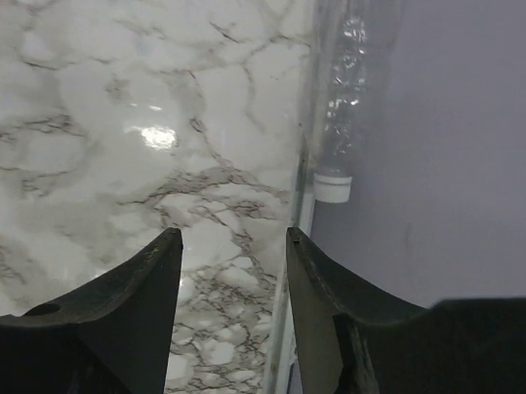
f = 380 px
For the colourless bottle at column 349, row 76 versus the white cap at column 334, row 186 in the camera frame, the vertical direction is up.
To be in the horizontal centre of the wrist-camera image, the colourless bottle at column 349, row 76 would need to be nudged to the left.
